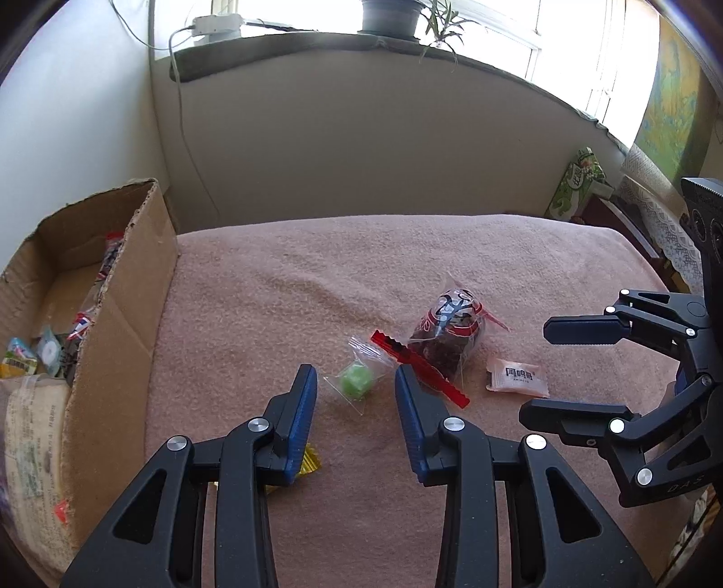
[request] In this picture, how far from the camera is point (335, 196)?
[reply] 63.6 cm.
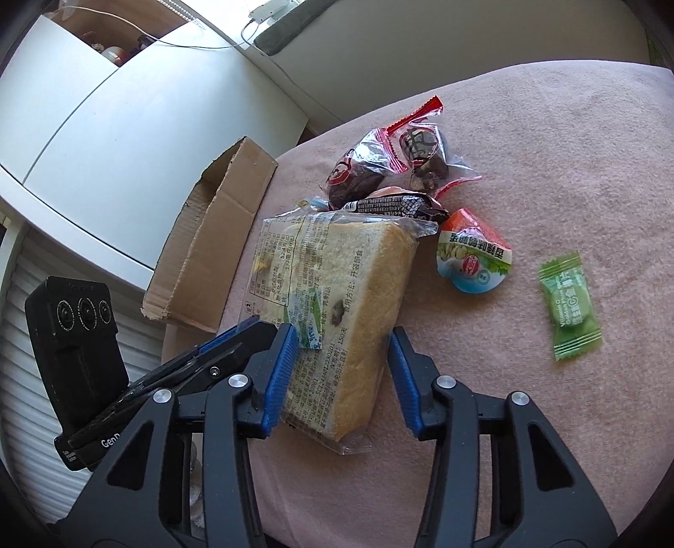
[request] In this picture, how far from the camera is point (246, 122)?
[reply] 54.5 cm.
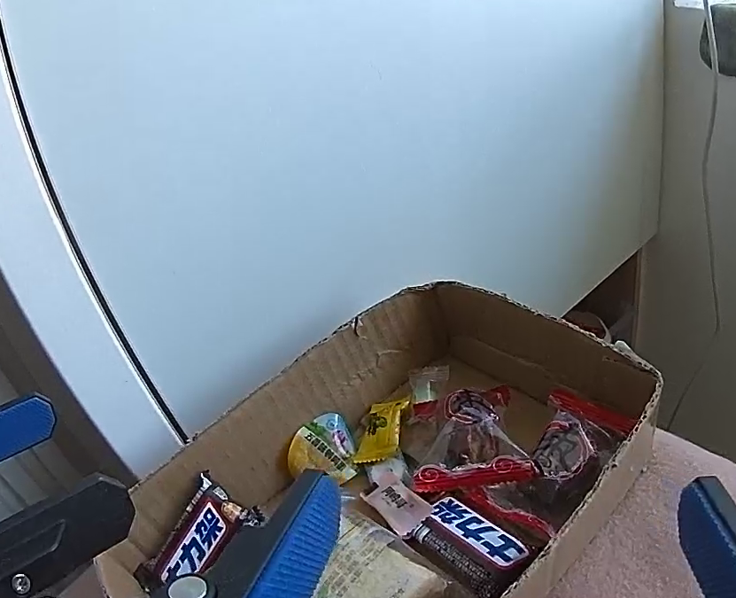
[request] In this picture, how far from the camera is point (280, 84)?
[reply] 29.5 cm.
